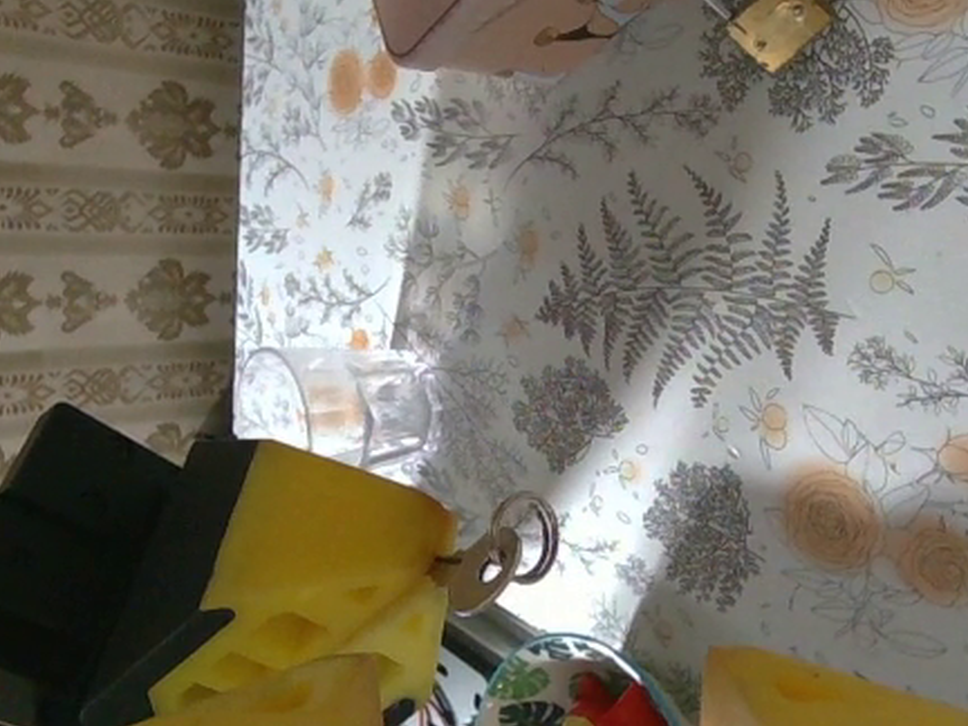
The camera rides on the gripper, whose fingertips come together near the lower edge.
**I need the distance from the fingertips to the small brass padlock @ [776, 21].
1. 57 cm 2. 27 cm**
2.

